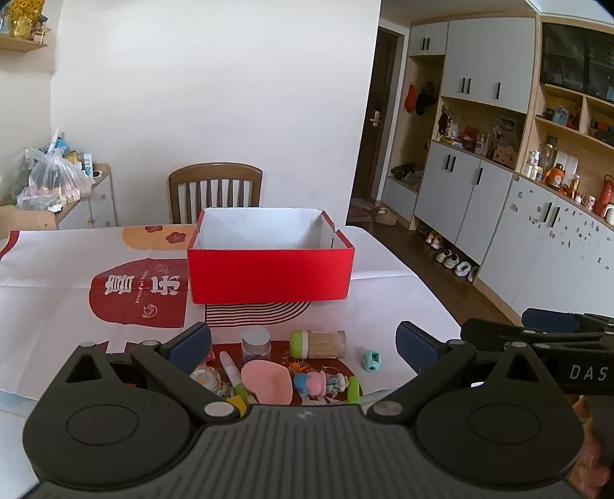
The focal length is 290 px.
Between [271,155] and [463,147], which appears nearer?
[271,155]

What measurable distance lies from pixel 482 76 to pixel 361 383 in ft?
8.152

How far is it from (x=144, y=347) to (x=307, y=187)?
1479mm

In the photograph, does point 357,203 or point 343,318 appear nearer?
point 343,318

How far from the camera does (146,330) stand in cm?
41.9

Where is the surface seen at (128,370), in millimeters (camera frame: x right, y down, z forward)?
(-59, 39, 78)

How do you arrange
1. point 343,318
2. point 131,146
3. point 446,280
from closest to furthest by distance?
point 343,318, point 131,146, point 446,280

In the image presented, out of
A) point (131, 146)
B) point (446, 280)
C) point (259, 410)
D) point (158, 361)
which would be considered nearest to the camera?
point (259, 410)

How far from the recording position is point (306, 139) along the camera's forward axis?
1.368m

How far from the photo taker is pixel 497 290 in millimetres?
1821

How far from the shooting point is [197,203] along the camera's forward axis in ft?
4.393

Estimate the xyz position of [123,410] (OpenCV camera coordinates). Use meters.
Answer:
(-0.043, 0.037, 0.051)

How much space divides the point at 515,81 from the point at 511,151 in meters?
0.571

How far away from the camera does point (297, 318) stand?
50.7 cm

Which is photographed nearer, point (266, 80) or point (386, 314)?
point (386, 314)

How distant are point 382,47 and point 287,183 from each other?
2.429 m

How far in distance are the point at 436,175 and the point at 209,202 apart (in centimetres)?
206.3

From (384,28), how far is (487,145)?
5.521ft

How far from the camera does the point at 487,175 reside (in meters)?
1.853

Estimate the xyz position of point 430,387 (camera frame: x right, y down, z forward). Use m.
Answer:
(0.034, 0.035, 0.066)

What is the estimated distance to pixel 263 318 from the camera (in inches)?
19.55

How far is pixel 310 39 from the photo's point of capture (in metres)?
1.093

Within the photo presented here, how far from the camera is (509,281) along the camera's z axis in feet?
5.650
